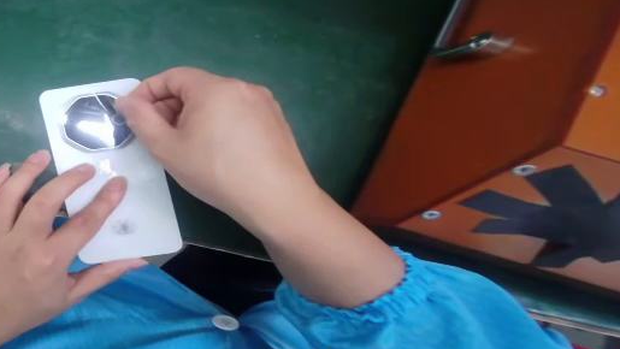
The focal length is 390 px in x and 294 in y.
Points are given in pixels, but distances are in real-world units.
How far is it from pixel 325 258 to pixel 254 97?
0.376 ft

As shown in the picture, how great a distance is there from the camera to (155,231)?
274 millimetres

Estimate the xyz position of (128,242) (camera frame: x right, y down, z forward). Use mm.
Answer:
(-103, 64, 262)

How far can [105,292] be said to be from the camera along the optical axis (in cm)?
31.5

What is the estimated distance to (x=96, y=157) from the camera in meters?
0.25

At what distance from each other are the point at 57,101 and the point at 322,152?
19.3cm

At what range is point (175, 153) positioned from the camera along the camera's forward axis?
219 mm

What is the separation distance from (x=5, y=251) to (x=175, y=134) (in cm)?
14.1

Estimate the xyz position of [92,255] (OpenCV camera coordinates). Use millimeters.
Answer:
(-125, 75, 248)

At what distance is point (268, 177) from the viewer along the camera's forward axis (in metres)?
0.23

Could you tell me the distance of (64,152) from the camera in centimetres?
23.8

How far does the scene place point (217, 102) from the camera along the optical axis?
221mm

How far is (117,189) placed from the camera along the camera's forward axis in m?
0.25

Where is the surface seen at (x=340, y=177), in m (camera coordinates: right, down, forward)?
(0.020, 0.003, 0.348)

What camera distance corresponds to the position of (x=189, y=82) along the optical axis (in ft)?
0.77
